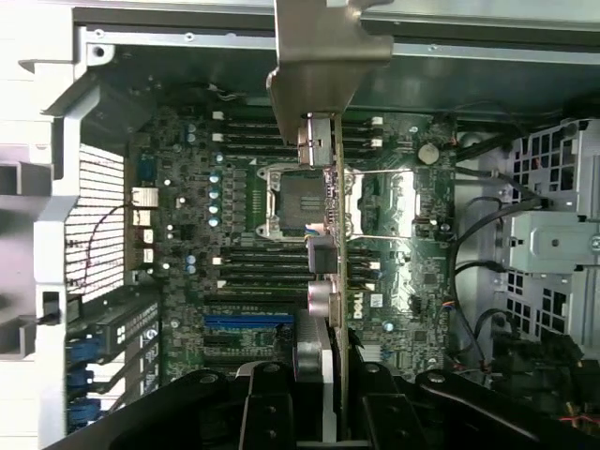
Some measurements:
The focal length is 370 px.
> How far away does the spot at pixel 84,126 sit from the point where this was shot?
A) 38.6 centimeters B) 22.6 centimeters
B)
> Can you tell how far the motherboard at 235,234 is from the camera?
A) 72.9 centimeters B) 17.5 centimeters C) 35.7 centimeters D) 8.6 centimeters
C)
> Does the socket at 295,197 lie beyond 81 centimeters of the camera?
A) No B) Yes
A)
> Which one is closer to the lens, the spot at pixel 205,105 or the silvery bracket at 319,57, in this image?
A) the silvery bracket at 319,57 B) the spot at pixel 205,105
A)
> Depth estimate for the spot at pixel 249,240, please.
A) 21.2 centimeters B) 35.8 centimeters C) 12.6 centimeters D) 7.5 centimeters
B)
